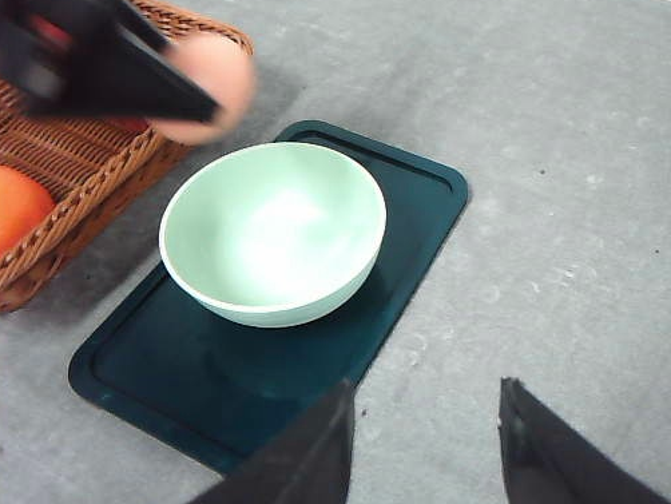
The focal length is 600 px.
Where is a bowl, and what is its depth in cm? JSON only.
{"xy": [273, 231], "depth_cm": 41.9}
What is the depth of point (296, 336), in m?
0.39
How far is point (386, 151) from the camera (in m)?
0.48
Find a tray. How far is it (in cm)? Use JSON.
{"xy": [214, 385], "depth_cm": 36.7}
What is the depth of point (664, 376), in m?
0.38
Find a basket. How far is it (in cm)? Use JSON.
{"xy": [86, 191], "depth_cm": 38.1}
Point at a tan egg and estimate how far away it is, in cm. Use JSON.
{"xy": [207, 58], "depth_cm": 30.2}
